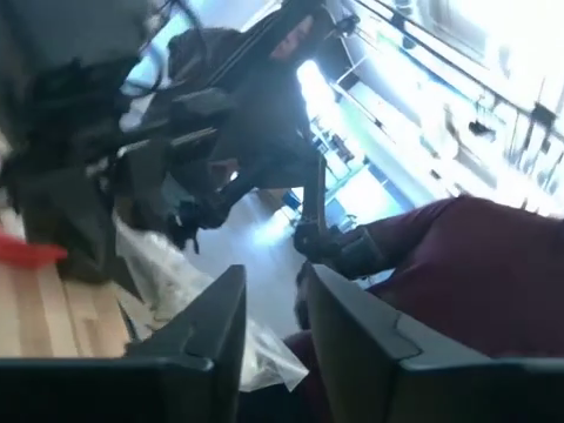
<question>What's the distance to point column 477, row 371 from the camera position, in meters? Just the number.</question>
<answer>0.04</answer>
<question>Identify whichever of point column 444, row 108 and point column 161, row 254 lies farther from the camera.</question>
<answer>point column 444, row 108</answer>
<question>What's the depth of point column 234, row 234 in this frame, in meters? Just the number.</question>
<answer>3.71</answer>
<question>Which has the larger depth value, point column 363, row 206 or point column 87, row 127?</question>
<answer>point column 363, row 206</answer>
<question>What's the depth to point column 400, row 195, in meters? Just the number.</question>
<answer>4.83</answer>
